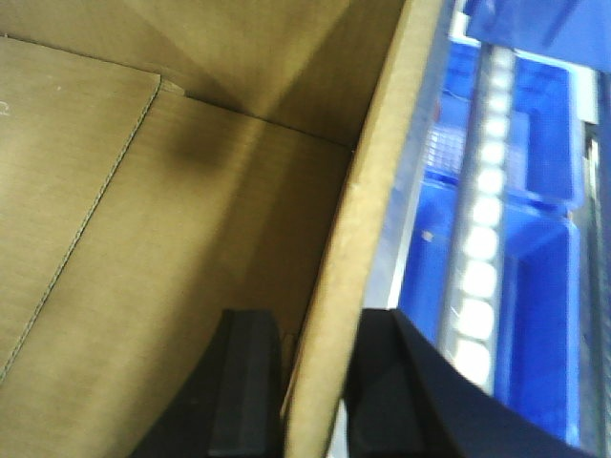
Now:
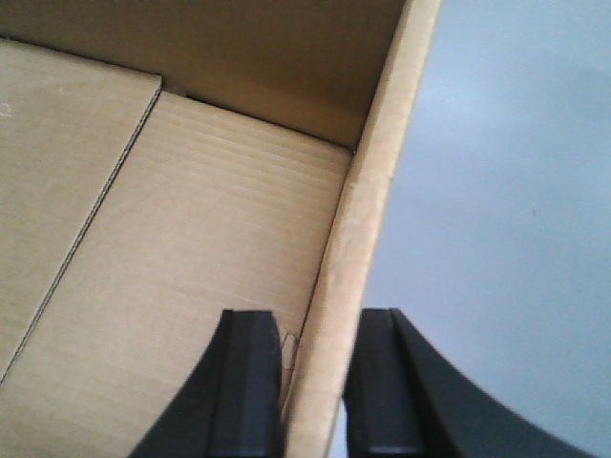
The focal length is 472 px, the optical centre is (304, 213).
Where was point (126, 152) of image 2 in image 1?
[124, 150]
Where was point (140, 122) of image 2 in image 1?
[139, 121]
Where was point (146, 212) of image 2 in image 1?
[143, 209]
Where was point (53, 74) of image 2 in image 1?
[49, 72]
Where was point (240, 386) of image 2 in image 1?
on the gripper
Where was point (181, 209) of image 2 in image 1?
[178, 206]
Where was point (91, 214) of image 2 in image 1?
[88, 211]
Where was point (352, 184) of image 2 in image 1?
moved
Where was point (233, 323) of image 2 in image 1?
on the gripper
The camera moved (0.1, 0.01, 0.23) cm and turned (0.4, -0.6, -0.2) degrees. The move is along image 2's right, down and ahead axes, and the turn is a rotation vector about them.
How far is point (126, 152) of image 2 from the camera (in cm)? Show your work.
In image 1: (124, 150)
Lens distortion: small
With the camera's turn undone = (124, 150) rotated by (-0.4, 0.6, 0.2) degrees = (130, 153)
Parallax in x = 130 − 126 = 4 px, too small to triangulate
Estimated depth ≈ 32.6 cm
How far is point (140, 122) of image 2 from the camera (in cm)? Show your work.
In image 1: (139, 121)
Lens distortion: small
With the camera's turn undone = (139, 121) rotated by (-0.4, 0.6, 0.2) degrees = (145, 124)
Parallax in x = 145 − 140 = 5 px, too small to triangulate
Estimated depth ≈ 33.5 cm
